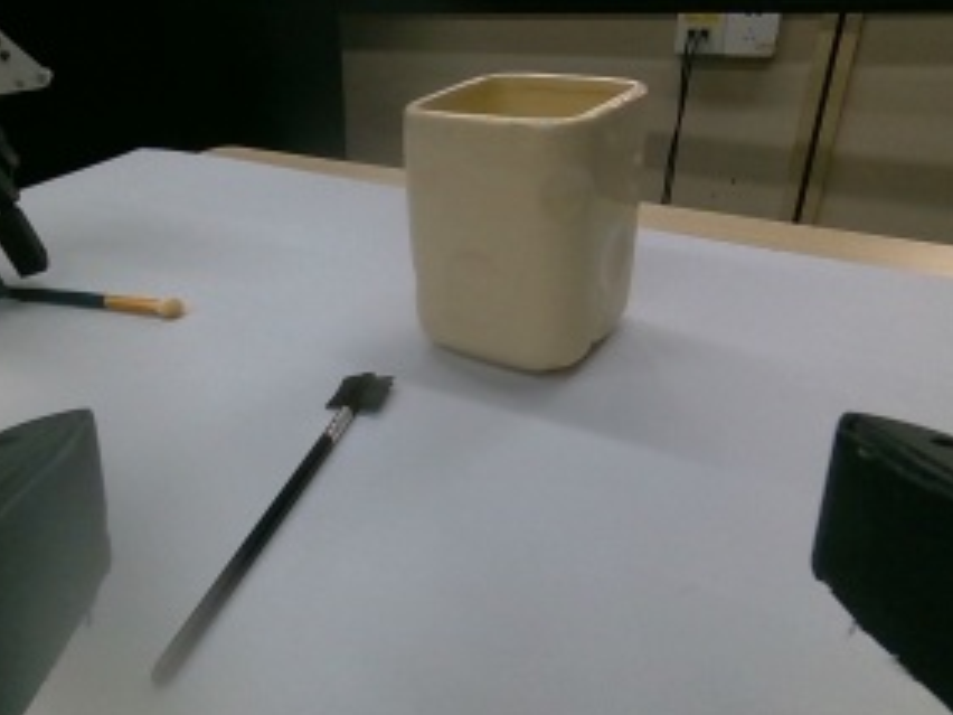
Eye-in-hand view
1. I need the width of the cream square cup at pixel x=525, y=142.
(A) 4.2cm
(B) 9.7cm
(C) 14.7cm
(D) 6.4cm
B
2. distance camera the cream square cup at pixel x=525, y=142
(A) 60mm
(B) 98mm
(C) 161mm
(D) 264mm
D
